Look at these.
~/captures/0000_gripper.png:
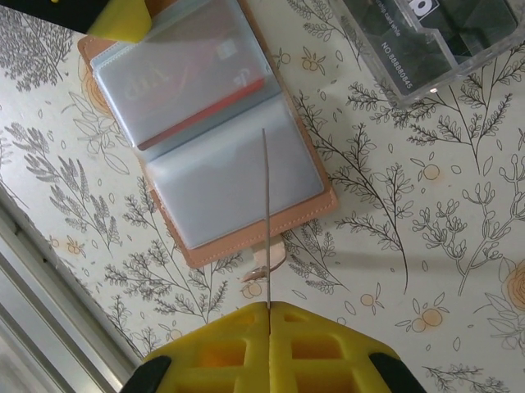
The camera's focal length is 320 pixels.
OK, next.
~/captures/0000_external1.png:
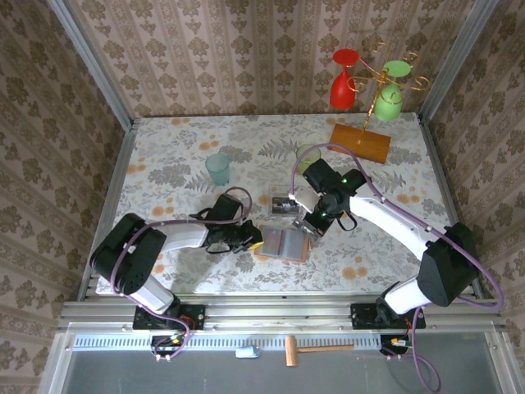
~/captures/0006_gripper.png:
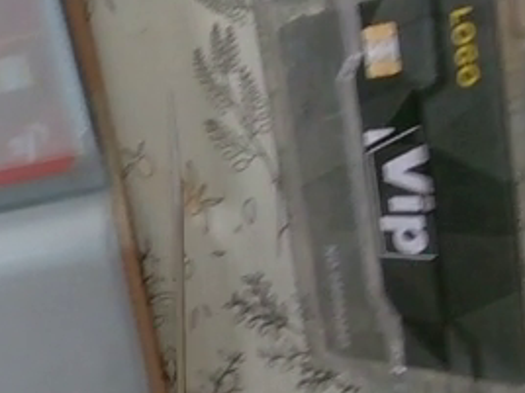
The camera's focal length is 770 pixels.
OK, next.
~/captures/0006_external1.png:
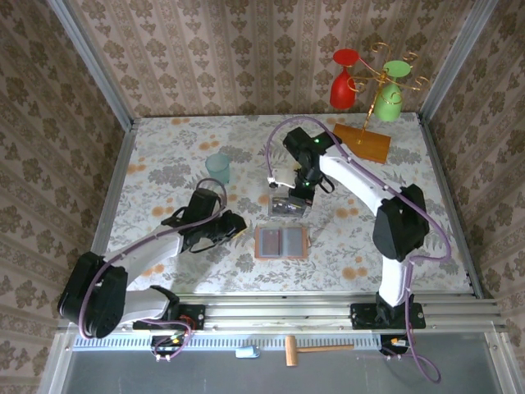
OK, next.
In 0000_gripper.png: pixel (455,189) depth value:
19 cm
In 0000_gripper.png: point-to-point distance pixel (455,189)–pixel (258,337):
17 cm
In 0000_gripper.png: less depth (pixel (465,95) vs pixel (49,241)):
pixel (465,95)
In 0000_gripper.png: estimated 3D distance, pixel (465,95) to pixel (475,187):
5 cm
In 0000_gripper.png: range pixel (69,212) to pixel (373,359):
23 cm
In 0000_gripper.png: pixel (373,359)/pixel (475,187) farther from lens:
pixel (475,187)
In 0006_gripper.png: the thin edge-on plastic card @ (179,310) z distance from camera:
21 cm
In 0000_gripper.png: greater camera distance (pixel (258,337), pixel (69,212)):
pixel (69,212)
